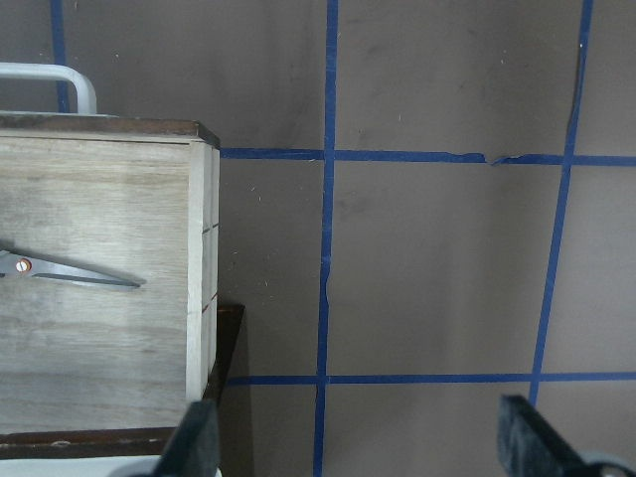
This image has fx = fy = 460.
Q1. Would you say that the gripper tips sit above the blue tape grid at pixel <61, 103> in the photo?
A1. No.

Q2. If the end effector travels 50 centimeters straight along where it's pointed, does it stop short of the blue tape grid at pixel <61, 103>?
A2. No

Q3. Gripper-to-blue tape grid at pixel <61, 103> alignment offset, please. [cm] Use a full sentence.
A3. Depth aside, aligning with the blue tape grid at pixel <61, 103> needs a move of 25.0 centimeters left and 15.5 centimeters up.

